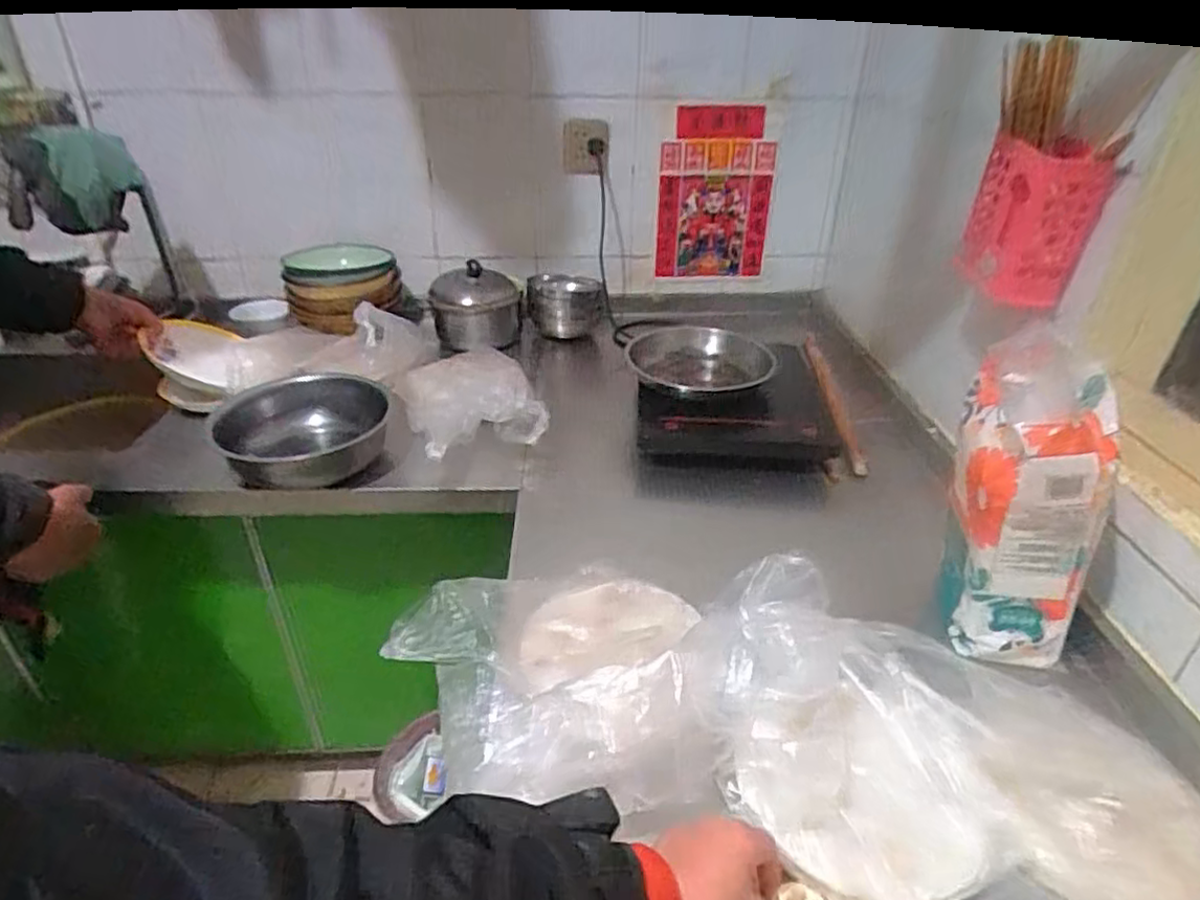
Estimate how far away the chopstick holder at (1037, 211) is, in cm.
72.0
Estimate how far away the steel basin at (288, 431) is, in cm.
96.6
